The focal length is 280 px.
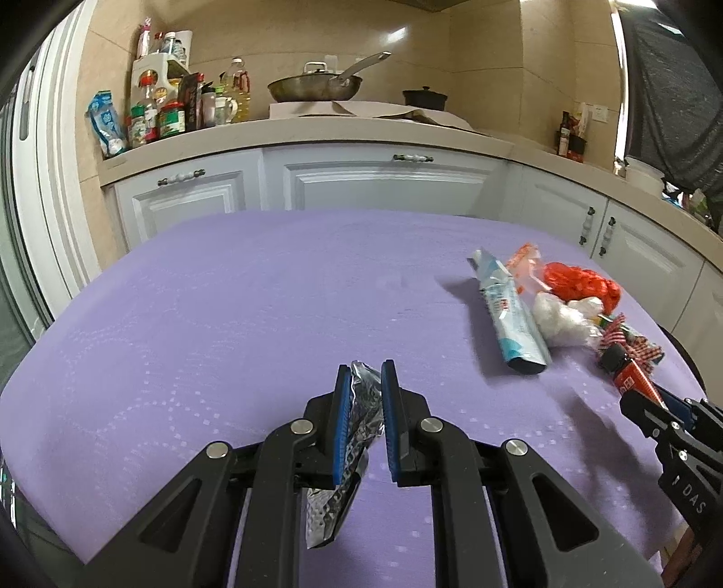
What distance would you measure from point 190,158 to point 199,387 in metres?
0.574

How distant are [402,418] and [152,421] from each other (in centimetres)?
14.7

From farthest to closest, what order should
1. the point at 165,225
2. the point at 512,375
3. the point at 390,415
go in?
the point at 165,225 > the point at 512,375 > the point at 390,415

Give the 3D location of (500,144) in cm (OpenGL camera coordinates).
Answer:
(44.3, 52.1, -72.4)

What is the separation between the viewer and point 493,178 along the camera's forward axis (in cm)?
80.8

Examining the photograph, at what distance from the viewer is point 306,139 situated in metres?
0.548

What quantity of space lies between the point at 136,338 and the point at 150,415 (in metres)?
0.088

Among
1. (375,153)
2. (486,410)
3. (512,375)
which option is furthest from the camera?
(375,153)

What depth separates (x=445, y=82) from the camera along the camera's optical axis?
103.1cm

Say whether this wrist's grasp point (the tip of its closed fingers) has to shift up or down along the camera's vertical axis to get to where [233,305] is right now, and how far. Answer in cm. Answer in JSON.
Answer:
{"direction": "up", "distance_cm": 3.4}

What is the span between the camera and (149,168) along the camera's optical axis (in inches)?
16.70

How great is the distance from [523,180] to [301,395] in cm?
96.4

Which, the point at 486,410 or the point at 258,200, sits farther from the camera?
the point at 258,200

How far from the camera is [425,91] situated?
2.623ft

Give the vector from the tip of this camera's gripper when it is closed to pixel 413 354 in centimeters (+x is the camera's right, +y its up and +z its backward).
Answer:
(3.2, 0.1, -5.0)

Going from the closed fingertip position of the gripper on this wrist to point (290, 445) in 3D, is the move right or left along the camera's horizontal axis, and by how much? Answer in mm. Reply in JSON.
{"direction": "left", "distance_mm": 20}

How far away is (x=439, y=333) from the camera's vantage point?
200 mm

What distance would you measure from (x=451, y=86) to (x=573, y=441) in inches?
59.41

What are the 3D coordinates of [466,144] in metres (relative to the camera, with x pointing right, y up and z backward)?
(0.301, 0.475, -0.691)

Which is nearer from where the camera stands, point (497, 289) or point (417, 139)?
point (497, 289)

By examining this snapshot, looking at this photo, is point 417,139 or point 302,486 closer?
point 302,486

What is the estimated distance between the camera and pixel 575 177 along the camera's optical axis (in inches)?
22.35

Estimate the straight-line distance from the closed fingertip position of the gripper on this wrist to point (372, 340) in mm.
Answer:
61

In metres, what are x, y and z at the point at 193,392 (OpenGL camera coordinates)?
(-0.105, -0.055, -0.140)

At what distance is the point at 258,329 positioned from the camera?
0.192 metres

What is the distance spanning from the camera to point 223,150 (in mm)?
487

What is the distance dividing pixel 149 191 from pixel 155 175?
4.1 cm
